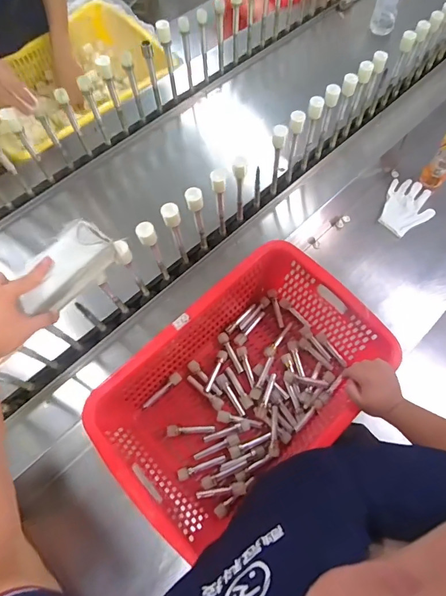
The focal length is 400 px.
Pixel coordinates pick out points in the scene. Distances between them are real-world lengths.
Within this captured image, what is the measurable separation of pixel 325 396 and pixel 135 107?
0.75m

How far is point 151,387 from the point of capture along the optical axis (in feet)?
2.80

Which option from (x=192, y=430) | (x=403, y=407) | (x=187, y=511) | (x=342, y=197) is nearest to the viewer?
(x=403, y=407)

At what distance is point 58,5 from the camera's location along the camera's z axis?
100.0 cm

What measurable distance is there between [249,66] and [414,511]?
3.349 feet

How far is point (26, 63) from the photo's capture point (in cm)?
106.1

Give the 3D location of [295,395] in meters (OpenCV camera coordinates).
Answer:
(0.155, 0.205, 0.846)

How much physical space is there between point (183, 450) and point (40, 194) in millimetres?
613

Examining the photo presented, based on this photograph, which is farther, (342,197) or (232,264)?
(342,197)

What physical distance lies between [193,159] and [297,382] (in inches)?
24.56

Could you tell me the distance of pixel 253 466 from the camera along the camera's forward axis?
810mm

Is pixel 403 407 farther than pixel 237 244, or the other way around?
pixel 237 244

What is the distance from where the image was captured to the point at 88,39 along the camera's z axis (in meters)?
1.10

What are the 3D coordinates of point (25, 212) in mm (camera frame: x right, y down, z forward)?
(-408, -179, 859)

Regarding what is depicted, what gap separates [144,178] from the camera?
3.367 feet

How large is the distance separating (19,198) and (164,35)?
449 mm

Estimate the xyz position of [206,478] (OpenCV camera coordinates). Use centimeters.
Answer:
(-2.8, 34.5, 79.5)

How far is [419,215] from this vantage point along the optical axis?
3.226 feet

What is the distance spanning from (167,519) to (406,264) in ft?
2.58

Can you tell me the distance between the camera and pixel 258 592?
11.35 inches

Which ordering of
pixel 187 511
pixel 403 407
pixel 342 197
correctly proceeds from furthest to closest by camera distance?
pixel 342 197 > pixel 187 511 > pixel 403 407

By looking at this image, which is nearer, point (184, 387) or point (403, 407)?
point (403, 407)

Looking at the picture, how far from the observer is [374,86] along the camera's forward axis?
815 mm
